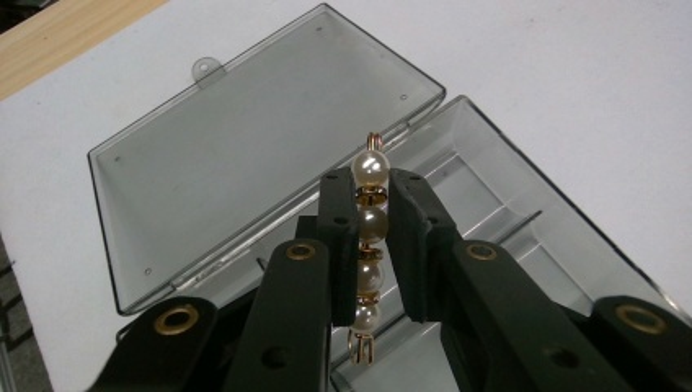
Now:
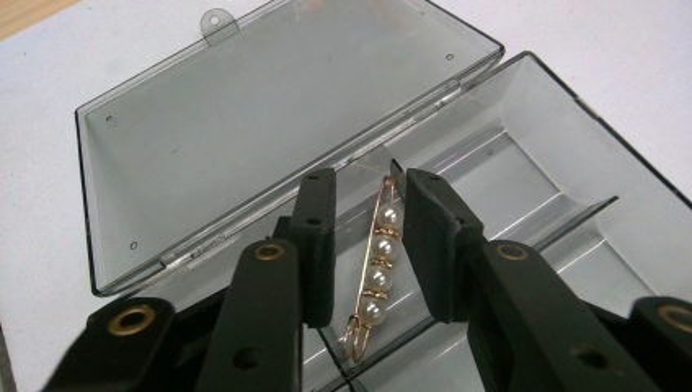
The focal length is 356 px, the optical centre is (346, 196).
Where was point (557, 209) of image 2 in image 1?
[502, 219]
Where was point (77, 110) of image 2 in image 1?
[89, 153]
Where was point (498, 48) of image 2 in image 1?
[441, 90]
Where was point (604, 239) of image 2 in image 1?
[539, 243]
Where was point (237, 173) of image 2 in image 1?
[231, 203]
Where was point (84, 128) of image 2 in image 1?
[96, 169]
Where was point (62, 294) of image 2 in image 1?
[88, 314]
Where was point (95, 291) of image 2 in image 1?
[119, 311]
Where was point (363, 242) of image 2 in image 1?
hidden
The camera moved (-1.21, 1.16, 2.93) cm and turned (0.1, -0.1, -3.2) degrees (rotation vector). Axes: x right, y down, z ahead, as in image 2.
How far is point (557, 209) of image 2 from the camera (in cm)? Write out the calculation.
In image 1: (502, 219)
Lens distortion: small
With the camera's turn undone = (502, 219) rotated by (-0.1, 0.1, 3.2) degrees = (501, 228)
Parallax in x = 501 − 557 = -56 px
Pixels from centre = 501 − 346 = 155 px
Depth = (focal length × move right − pixels from centre × move ahead) ÷ parallax = (356 × (-1.21) − 155 × 2.93) ÷ (-56) = (-430.76 − 454.15) ÷ (-56) = -884.91 ÷ (-56) = 15.8 cm
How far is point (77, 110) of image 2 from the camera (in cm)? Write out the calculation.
In image 1: (89, 153)
Lens distortion: small
With the camera's turn undone = (89, 153) rotated by (-0.1, 0.1, 3.2) degrees = (93, 139)
Parallax in y = 139 − 110 = 29 px
Pixels from centre = 139 − 196 = -57 px
Depth = (focal length × move down − pixels from centre × move ahead) ÷ parallax = (356 × 1.16 − (-57) × 2.93) ÷ 29 = (412.96 − (-167.01)) ÷ 29 = 579.97 ÷ 29 = 20.0 cm
